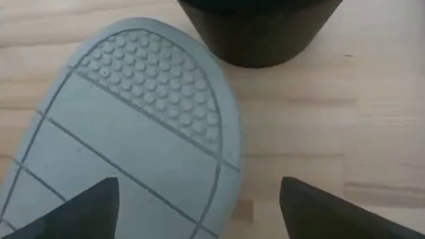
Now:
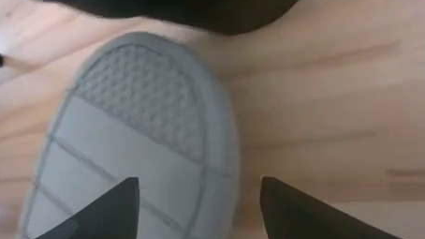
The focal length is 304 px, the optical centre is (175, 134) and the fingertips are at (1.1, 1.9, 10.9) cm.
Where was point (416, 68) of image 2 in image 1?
[367, 118]
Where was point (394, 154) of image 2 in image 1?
[349, 171]
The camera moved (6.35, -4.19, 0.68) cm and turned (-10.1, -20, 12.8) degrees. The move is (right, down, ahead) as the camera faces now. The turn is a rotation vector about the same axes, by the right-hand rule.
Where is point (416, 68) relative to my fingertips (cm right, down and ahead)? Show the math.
In image 1: (367, 118)
Lens distortion: small
Corrected for the turn = (367, 118) rotated by (10.1, 20, -12.8) degrees = (563, -31)
Disparity in x = 563 - 416 = 147 px
Pixels from centre = 563 - 175 = 388 px
Depth = (focal length × move right - pixels from centre × move ahead) / disparity = (304 × 6.35 - 388 × 0.68) / 147 = (1930.4 - 263.84) / 147 = 1666.56 / 147 = 11.3 cm
Right of the camera ≈ 9.1 cm
Down from the camera ≈ -2.5 cm
Offset = (right, down, depth) - fingertips = (9.1, -2.5, 11.3) - (1.1, 1.9, 10.9) = (8.0, -4.4, 0.4) cm
Between the fingers? no
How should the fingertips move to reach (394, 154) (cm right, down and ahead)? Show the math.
In image 1: (349, 171)
Lens distortion: small
Corrected for the turn = (349, 171) rotated by (10.1, 20, -12.8) degrees = (535, 52)
Disparity in x = 535 - 394 = 141 px
Pixels from centre = 535 - 175 = 360 px
Depth = (focal length × move right - pixels from centre × move ahead) / disparity = (304 × 6.35 - 360 × 0.68) / 141 = (1930.4 - 244.8) / 141 = 1685.6 / 141 = 12.0 cm
Right of the camera = (x - centre x) × depth / focal length = (394 - 175) × 12.0 / 304 = 8.6 cm
Down from the camera = (y - centre y) × depth / focal length = (154 - 134) × 12.0 / 304 = 0.8 cm
Offset = (right, down, depth) - fingertips = (8.6, 0.8, 12.0) - (1.1, 1.9, 10.9) = (7.5, -1.1, 1.1) cm
Between the fingers? no
